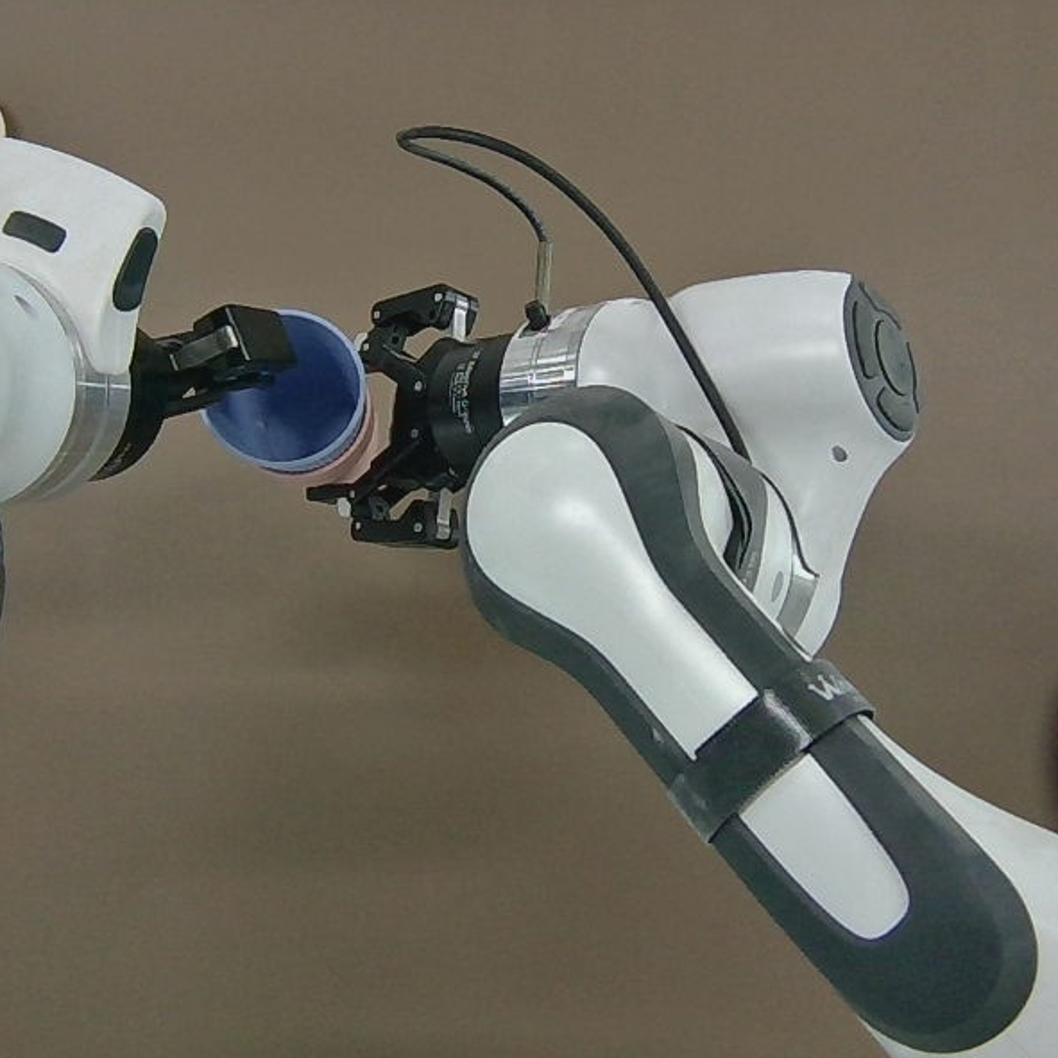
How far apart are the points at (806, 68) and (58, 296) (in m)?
0.641
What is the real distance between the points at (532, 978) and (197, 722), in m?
0.285
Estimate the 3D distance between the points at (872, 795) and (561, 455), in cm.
15.2
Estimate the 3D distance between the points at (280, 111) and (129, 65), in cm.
11.6
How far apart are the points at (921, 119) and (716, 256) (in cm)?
18.1
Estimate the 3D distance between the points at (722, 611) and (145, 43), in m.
0.702
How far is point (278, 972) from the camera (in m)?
0.818
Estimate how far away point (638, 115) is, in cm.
88.9
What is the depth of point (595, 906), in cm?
82.6
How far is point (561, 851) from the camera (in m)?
0.833
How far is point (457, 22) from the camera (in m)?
0.894
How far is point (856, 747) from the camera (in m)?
0.365
